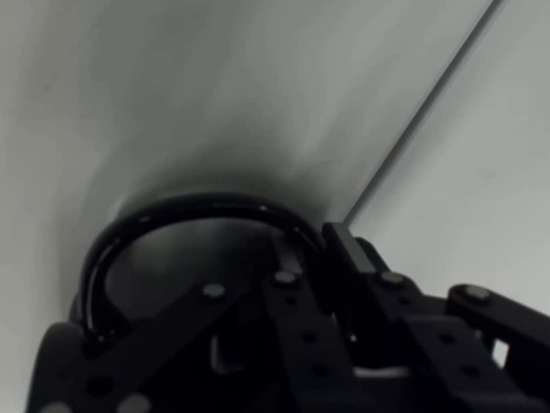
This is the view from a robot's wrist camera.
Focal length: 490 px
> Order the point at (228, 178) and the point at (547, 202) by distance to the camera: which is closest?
point at (228, 178)
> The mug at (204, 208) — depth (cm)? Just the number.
15.3
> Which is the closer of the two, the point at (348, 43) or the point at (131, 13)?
point at (131, 13)
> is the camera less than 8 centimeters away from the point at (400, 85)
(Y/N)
N
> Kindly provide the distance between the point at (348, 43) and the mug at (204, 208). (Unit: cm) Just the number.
6.9
